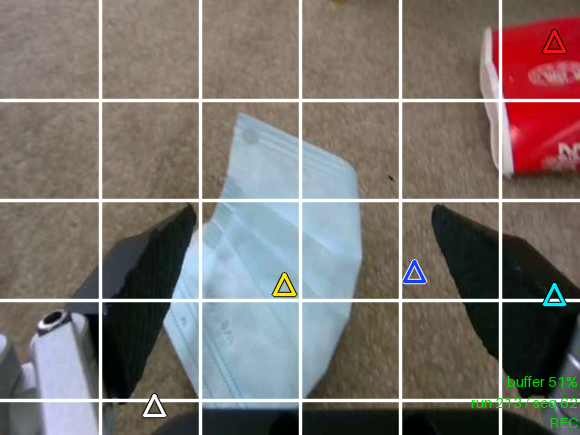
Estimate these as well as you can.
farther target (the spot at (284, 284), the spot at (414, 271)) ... The spot at (414, 271)
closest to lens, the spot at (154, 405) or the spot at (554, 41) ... The spot at (154, 405)
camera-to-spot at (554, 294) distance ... 7.5 cm
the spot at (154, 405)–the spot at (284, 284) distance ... 7.4 cm
